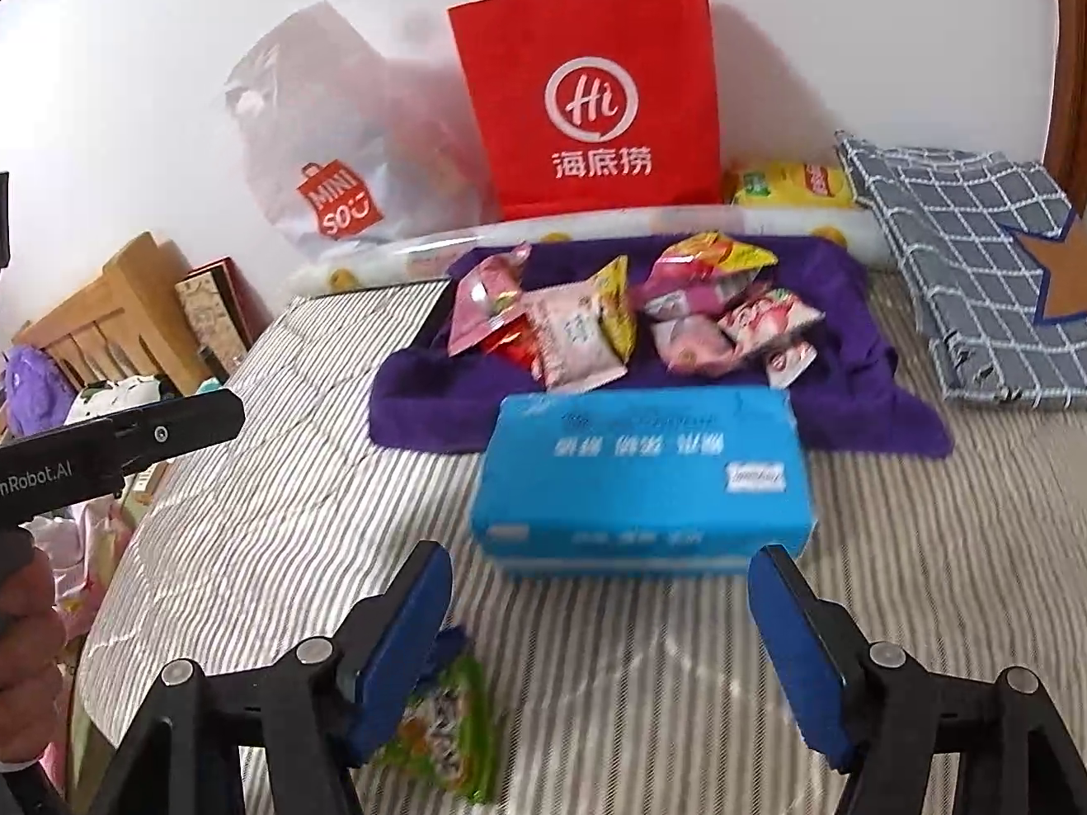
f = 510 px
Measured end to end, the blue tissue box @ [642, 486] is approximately 15.5 centimeters.
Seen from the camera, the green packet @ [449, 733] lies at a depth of 18.1 centimeters.
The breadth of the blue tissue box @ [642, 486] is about 9.4 centimeters.
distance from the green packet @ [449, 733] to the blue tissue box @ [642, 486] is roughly 14.1 centimeters
